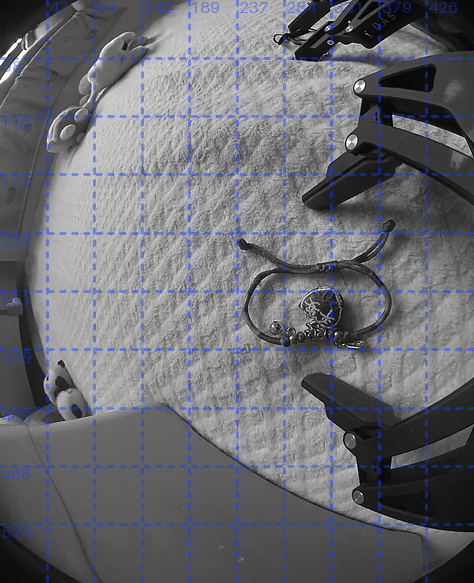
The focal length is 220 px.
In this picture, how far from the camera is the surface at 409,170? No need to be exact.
0.08 m.

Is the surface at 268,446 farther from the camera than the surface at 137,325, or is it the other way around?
The surface at 137,325 sits farther back.

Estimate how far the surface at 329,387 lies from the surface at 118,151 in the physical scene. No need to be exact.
It comes to 0.31 m.

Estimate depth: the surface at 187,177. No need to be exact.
Roughly 0.14 m.

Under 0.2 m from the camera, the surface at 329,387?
yes

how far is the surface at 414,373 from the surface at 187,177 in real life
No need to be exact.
I'd say 0.19 m.

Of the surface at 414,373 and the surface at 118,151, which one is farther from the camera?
That's the surface at 118,151.

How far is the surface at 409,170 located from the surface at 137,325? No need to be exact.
The distance is about 0.22 m.

